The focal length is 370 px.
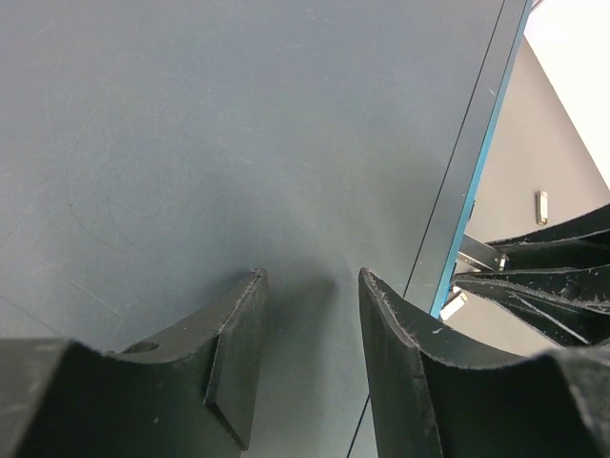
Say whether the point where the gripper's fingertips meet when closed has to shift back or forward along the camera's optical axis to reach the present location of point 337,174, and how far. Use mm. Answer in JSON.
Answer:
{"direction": "forward", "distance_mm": 28}

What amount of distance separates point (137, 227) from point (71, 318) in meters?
0.039

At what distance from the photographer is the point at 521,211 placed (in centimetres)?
59.8

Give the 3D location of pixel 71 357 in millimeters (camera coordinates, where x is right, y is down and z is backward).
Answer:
(-24, 13, -37)

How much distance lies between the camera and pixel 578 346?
19.9cm

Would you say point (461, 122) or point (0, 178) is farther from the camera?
point (461, 122)

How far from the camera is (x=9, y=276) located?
12.8 cm

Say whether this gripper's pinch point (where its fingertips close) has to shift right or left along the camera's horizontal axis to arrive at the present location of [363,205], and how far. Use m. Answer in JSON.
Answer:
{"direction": "right", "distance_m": 0.025}

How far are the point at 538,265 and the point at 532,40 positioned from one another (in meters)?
0.776

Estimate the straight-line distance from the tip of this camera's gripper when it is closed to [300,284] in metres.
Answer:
0.013

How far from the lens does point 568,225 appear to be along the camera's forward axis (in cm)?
19.6

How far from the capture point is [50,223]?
135 millimetres

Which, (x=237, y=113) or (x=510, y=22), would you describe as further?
(x=510, y=22)

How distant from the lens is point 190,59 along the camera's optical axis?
0.166 metres

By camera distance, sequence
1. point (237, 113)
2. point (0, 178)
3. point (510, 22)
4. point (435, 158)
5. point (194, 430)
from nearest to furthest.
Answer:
point (194, 430) < point (0, 178) < point (237, 113) < point (435, 158) < point (510, 22)

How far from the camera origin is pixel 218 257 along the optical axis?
15.2 cm

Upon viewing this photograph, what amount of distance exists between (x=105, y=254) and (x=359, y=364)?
4.43 inches

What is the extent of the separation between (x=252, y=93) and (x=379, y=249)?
0.309ft

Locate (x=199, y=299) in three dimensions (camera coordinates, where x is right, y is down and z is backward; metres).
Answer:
(-0.043, 0.027, -0.146)

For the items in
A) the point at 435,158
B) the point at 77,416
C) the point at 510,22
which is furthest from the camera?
the point at 510,22

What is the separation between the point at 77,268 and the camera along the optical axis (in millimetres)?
135

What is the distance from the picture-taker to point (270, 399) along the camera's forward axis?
0.147 m

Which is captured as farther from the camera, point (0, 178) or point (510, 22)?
point (510, 22)

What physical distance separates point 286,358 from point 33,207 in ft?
0.364

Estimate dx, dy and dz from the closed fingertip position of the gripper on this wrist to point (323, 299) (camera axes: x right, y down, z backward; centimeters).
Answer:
(0.5, 1.1, -1.3)

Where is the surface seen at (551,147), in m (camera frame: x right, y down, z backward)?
(0.431, -0.147, -0.658)

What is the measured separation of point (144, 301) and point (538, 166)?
0.687 m
